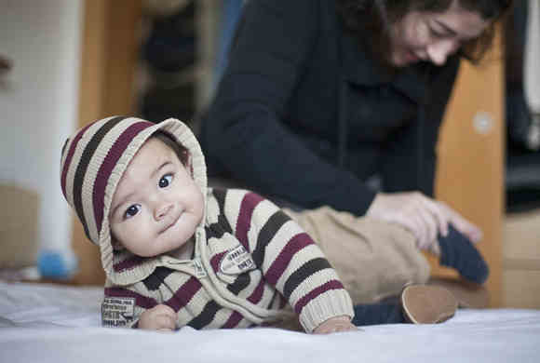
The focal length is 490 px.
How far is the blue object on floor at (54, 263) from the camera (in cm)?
153.9
